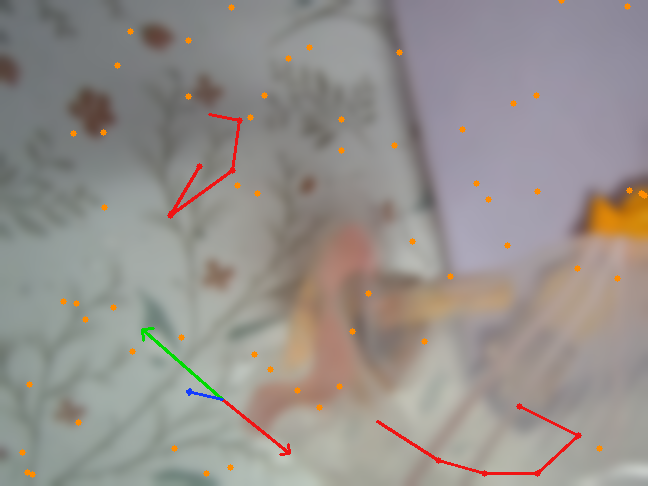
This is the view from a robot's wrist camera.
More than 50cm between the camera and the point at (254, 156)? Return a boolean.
False
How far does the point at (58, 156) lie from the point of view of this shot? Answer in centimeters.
20.1cm
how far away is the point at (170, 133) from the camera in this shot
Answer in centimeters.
20.1cm
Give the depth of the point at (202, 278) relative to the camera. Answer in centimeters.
20.9cm
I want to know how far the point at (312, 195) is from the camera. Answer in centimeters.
20.6cm
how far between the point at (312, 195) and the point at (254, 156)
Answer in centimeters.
3.0cm
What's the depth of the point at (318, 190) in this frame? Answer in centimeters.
20.6cm
